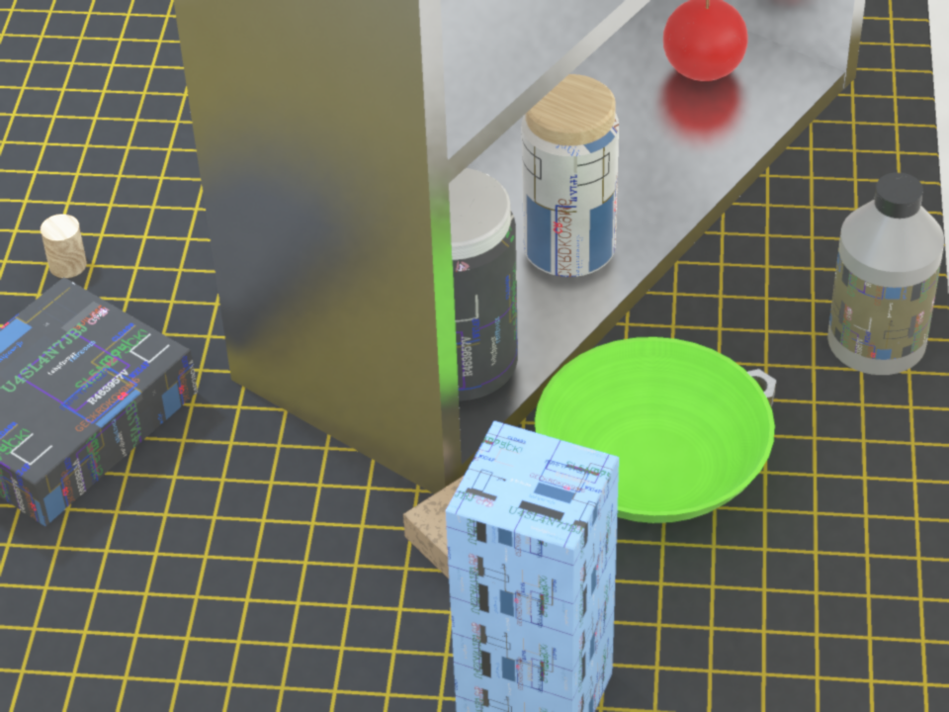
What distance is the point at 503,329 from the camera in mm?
1463

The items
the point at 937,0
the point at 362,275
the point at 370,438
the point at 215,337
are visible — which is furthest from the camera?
the point at 937,0

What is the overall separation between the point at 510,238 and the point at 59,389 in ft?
1.037

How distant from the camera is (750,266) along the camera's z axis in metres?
1.605

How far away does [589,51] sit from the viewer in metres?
1.356

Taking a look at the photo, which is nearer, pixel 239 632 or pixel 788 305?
pixel 239 632

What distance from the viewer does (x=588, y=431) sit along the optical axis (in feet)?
4.882

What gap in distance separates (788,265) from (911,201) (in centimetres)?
17.6

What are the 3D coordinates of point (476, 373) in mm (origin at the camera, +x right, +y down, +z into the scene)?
(2, 11, 1475)

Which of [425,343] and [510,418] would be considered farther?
[510,418]

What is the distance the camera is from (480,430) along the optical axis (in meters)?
1.480

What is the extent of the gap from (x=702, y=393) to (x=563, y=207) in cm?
15.7

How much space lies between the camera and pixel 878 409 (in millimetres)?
1508

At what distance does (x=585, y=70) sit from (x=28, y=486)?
56.3 centimetres

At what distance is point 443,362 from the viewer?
1373mm

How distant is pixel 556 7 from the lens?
1.362m

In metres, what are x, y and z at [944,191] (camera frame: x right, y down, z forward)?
(0.633, -0.222, 3.037)
